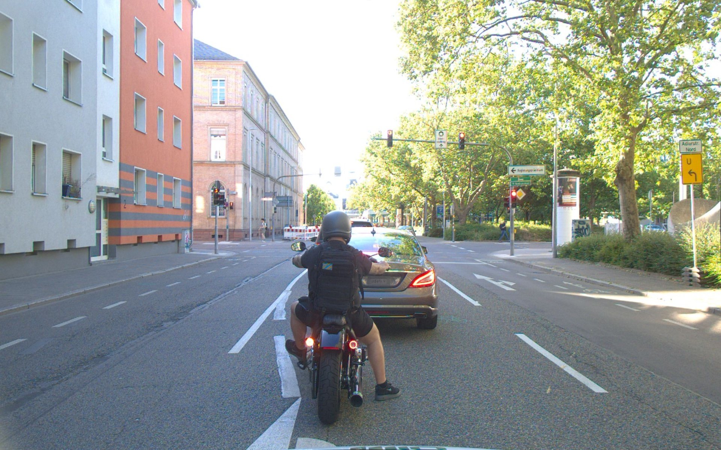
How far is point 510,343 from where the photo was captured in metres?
7.84

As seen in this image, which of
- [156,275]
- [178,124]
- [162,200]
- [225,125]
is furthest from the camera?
[225,125]

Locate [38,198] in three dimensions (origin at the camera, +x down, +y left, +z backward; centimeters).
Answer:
(-59, 869, -1605)

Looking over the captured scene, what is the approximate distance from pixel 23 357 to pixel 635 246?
17266 millimetres

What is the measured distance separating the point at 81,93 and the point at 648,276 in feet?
57.9

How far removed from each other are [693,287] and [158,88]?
21.3 meters

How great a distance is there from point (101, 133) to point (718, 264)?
18.5m

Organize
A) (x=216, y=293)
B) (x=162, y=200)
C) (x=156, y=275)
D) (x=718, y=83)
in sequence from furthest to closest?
(x=162, y=200) > (x=718, y=83) > (x=156, y=275) > (x=216, y=293)

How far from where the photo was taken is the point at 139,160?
928 inches

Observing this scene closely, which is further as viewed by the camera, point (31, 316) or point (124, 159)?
point (124, 159)

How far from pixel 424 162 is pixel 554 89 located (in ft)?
118

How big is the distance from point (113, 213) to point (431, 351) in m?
17.7

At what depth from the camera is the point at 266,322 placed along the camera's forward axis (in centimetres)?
952

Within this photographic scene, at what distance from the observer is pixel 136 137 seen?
76.4 feet

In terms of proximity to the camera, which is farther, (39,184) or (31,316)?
(39,184)

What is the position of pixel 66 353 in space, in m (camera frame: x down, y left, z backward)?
(1.54, 3.66, -7.40)

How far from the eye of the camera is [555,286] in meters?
15.6

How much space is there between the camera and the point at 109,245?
21.9 metres

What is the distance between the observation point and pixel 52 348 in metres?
7.67

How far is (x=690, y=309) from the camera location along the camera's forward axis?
1154 centimetres

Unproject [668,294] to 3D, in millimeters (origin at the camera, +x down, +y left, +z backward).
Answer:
(1550, -6728, -13509)

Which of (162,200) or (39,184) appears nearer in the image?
(39,184)

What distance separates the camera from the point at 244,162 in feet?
166
